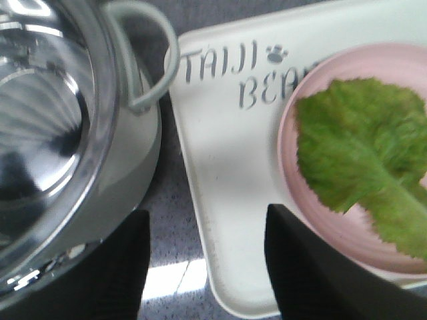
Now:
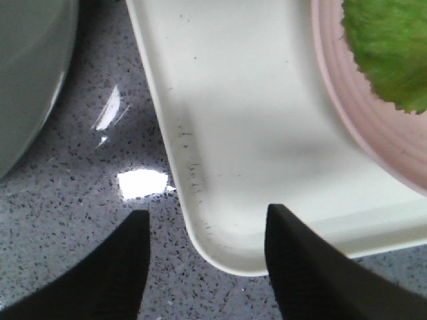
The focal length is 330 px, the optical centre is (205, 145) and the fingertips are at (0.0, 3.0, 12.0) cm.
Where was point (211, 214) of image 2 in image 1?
[225, 275]
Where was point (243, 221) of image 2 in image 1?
[245, 281]
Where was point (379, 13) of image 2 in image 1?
[317, 159]
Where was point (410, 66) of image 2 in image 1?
[337, 187]
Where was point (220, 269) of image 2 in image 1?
[231, 313]
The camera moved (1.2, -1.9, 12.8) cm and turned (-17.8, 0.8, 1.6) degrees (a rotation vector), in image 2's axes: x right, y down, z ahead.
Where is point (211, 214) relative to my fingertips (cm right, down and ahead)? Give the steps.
In image 1: (225, 275)
Lens distortion: small
Without the rotation = (225, 275) rotated by (17.8, -0.8, -1.6) degrees = (221, 166)
Disparity in y = 166 − 214 = -48 px
Pixels from centre = 166 − 145 = 21 px
Depth = (focal length × move down − pixels from centre × move ahead) / disparity = (330 × (-1.9) − 21 × 12.8) / (-48) = (-627 − 268.8) / (-48) = -895.8 / (-48) = 18.7 cm
Right of the camera = (x − centre x) × depth / focal length = (211 − 205) × 18.7 / 330 = 0.3 cm
Down from the camera = (y − centre y) × depth / focal length = (214 − 145) × 18.7 / 330 = 3.9 cm
From the fingertips = (right, down, depth) − fingertips = (0.3, 3.9, 18.7) − (0.0, 3.0, 12.0) = (0.3, 0.9, 6.7) cm
Between the fingers? no
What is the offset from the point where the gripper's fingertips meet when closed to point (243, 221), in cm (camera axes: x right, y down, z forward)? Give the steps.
In image 1: (245, 281)
Lens distortion: small
Without the rotation = (245, 281) rotated by (17.8, -0.8, -1.6) degrees = (240, 170)
Disparity in y = 170 − 221 = -51 px
Pixels from centre = 170 − 145 = 25 px
Depth = (focal length × move down − pixels from centre × move ahead) / disparity = (330 × (-1.9) − 25 × 12.8) / (-51) = (-627 − 320) / (-51) = -947 / (-51) = 18.6 cm
Right of the camera = (x − centre x) × depth / focal length = (243 − 205) × 18.6 / 330 = 2.1 cm
Down from the camera = (y − centre y) × depth / focal length = (221 − 145) × 18.6 / 330 = 4.3 cm
From the fingertips = (right, down, depth) − fingertips = (2.1, 4.3, 18.6) − (0.0, 3.0, 12.0) = (2.1, 1.3, 6.6) cm
Between the fingers? no
